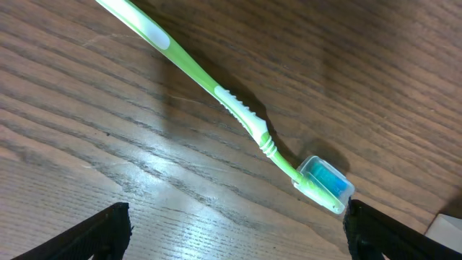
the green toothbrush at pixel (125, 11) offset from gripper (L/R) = left: 5.2 cm
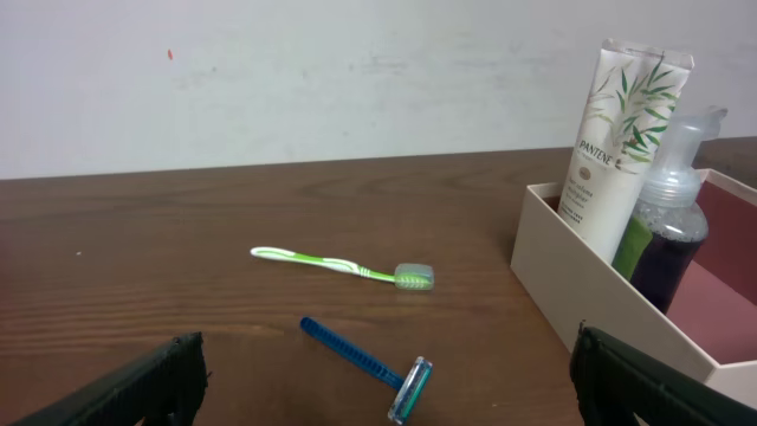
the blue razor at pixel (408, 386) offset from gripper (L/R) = right: 1.9 cm
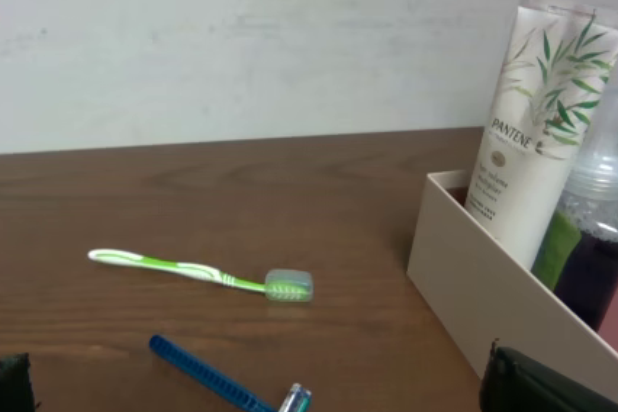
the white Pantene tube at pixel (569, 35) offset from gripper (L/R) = right: 16.2 cm
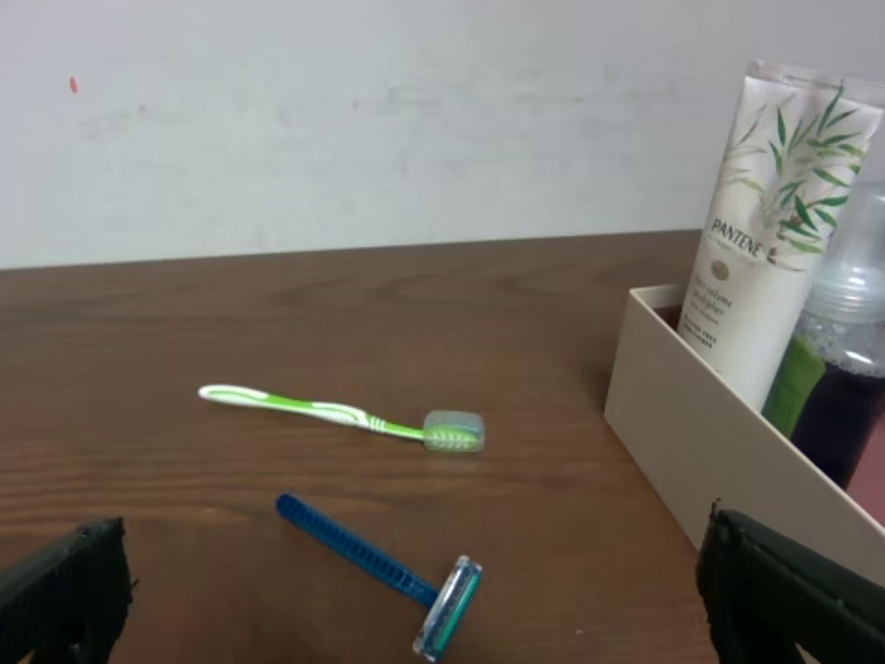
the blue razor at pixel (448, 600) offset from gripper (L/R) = right: 2.1 cm
